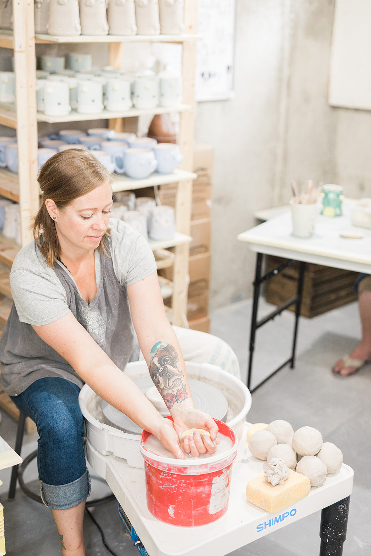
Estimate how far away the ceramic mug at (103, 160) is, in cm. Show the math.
Opposite edges: (92, 150), (113, 172)
Physical span: about 12.1 cm
Span in pixels = sqrt((113 - 92)^2 + (172 - 150)^2) = 30 px
Focal length: about 590 px
Depth = focal length * physical span / span in pixels = 590 * 12.1 / 30 = 238.0 cm
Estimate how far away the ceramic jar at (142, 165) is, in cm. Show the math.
Opposite edges: (123, 163), (157, 163)
Physical span: about 14.2 cm
Span in pixels = 157 - 123 = 34 px
Depth = focal length * physical span / span in pixels = 590 * 14.2 / 34 = 246.4 cm
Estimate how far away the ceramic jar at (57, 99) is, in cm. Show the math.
Opposite edges: (57, 81), (57, 115)
Physical span: about 12.9 cm
Span in pixels = 115 - 81 = 34 px
Depth = focal length * physical span / span in pixels = 590 * 12.9 / 34 = 223.9 cm
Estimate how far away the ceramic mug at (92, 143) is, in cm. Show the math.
Opposite edges: (79, 139), (105, 140)
Physical span: about 10.9 cm
Span in pixels = sqrt((105 - 79)^2 + (140 - 139)^2) = 26 px
Depth = focal length * physical span / span in pixels = 590 * 10.9 / 26 = 247.3 cm
